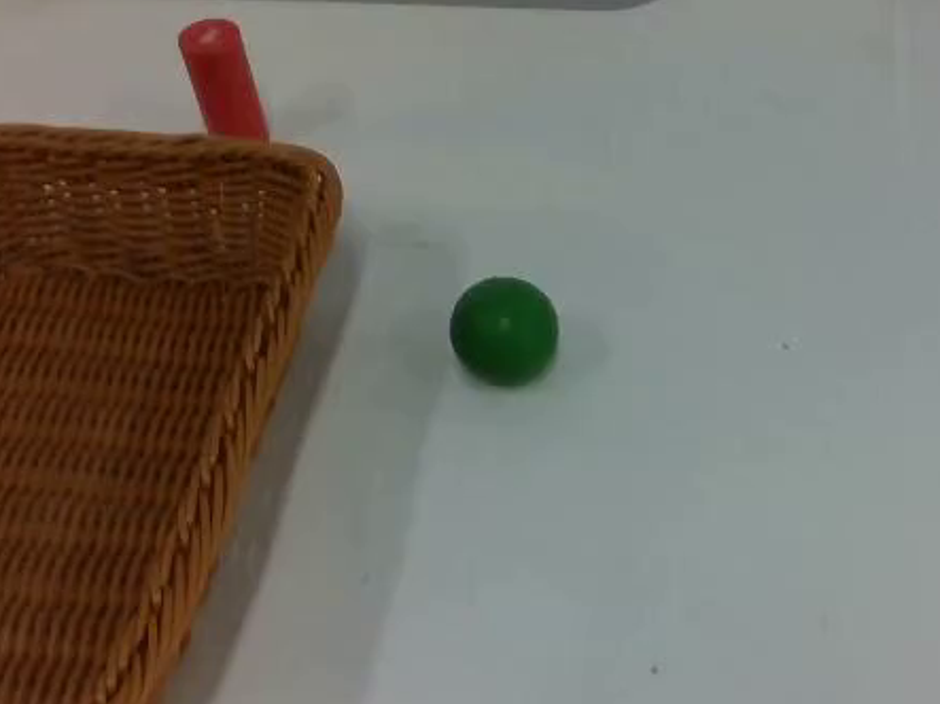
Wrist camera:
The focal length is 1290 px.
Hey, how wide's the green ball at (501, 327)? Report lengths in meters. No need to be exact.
0.04m wide.

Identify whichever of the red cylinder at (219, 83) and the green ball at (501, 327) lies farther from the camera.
the red cylinder

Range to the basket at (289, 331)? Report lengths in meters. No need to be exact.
That's 0.48m.

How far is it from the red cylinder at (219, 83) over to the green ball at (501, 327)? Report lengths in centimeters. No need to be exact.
21cm

